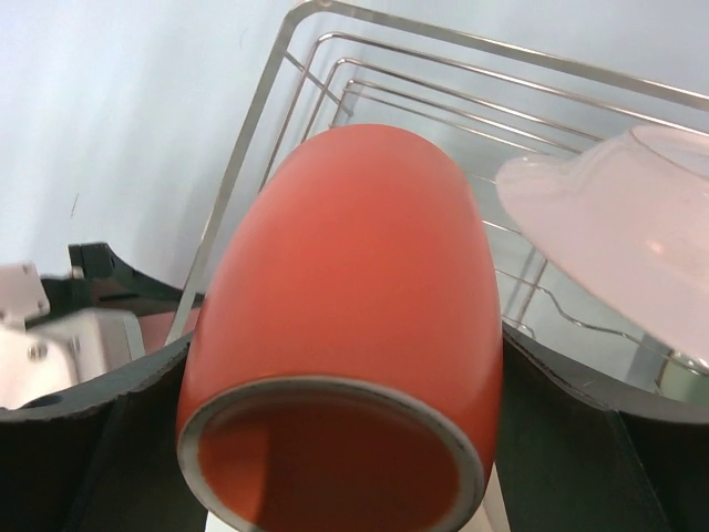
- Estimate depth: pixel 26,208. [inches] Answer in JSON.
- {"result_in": 18.4}
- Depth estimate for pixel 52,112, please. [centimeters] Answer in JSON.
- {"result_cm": 46.0}
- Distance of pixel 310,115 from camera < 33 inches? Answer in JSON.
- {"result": true}
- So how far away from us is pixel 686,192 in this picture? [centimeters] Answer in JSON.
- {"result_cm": 29.9}
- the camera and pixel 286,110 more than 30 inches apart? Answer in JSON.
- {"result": false}
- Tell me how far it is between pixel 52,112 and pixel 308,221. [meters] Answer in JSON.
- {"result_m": 0.504}
